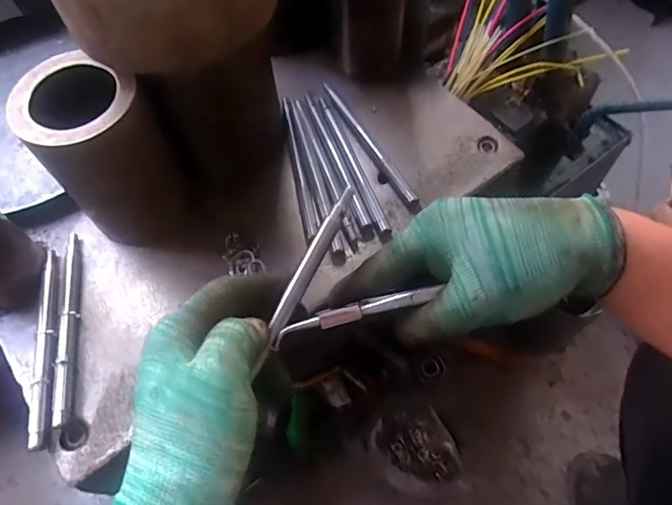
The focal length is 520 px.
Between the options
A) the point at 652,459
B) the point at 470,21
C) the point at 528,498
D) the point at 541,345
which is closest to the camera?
the point at 652,459

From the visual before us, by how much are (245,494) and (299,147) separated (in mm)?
529

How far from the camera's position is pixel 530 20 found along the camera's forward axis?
582 millimetres

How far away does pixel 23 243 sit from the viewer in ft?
1.392

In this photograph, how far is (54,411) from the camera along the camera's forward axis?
37.5 centimetres

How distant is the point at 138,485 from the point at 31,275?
0.259m

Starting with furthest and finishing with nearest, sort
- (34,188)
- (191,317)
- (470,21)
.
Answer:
1. (470,21)
2. (34,188)
3. (191,317)

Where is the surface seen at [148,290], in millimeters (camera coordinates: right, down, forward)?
(-157, 32, 433)

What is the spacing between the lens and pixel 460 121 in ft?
1.656

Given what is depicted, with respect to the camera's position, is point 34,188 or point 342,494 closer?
point 34,188

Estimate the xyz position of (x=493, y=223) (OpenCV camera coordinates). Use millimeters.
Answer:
(90, -17, 295)

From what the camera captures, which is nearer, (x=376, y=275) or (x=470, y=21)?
(x=376, y=275)

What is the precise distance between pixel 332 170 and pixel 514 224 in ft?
0.692

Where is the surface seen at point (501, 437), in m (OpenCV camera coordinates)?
(0.247, 0.275, 0.772)

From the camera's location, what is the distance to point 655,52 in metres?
1.163

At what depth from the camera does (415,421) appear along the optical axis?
2.554ft

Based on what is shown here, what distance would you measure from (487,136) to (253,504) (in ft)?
1.962

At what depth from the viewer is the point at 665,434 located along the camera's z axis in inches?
16.31

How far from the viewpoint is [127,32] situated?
1.021ft

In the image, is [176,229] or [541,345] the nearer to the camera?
[176,229]

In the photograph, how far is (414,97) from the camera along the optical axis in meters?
0.523

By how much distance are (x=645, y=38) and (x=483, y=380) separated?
896mm

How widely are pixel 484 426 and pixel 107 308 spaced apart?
584mm
